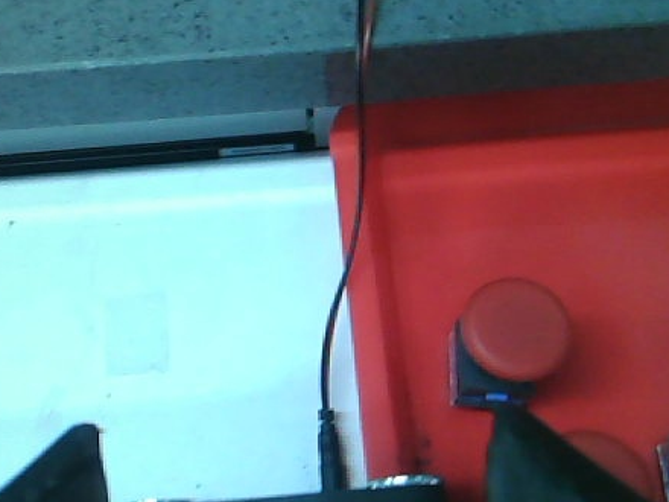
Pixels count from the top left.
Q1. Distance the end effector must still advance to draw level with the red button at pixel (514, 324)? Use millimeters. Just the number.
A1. 142

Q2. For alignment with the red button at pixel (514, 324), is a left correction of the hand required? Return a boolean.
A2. False

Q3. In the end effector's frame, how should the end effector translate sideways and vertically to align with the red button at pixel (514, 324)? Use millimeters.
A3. right by 75, down by 40

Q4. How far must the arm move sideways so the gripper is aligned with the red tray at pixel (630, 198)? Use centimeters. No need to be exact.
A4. right by 16

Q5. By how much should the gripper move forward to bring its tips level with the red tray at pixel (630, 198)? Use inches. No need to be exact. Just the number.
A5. 10

